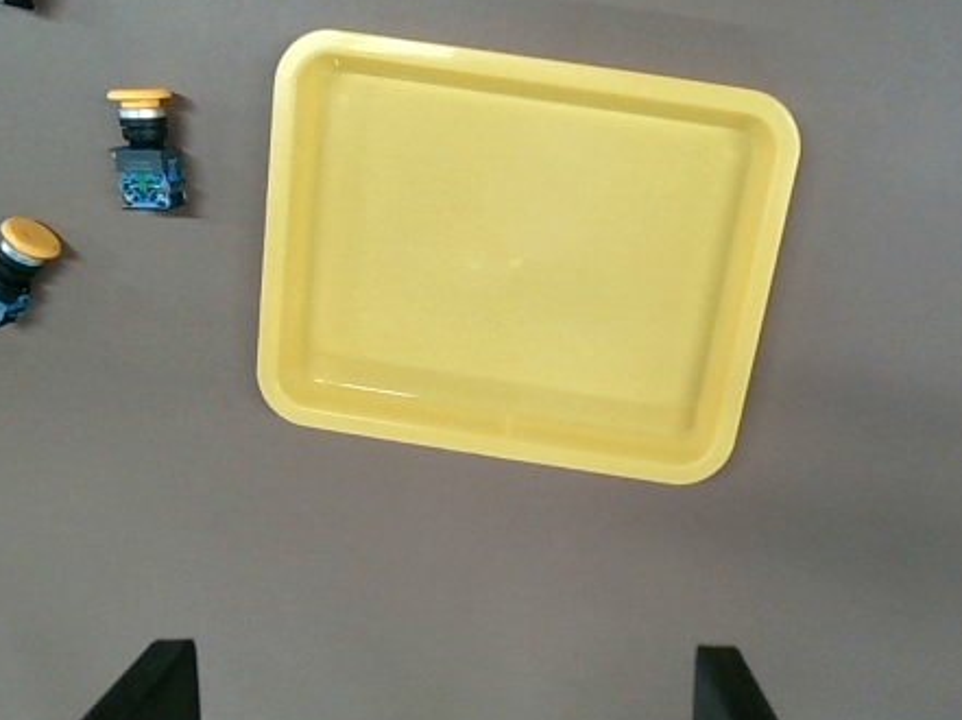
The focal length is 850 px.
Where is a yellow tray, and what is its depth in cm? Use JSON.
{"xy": [522, 247], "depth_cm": 58.1}
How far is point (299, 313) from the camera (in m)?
0.601
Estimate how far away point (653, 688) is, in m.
0.671
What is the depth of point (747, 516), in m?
0.624
